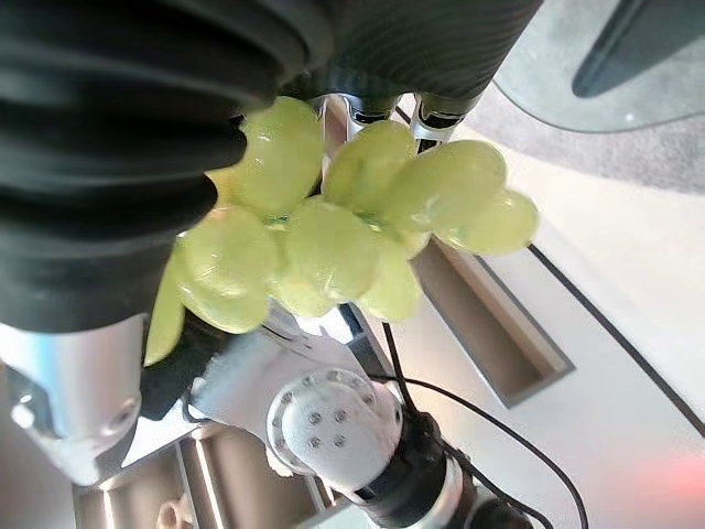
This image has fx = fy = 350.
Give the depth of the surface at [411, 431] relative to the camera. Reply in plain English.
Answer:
About 0.223m.
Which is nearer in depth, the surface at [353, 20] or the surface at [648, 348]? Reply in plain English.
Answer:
Should be the surface at [353, 20].
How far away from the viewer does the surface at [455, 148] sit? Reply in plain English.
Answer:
That's 0.089m.
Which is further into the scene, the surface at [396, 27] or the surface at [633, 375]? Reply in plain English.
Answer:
The surface at [633, 375], I'd say.
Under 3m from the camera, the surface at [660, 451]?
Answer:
yes
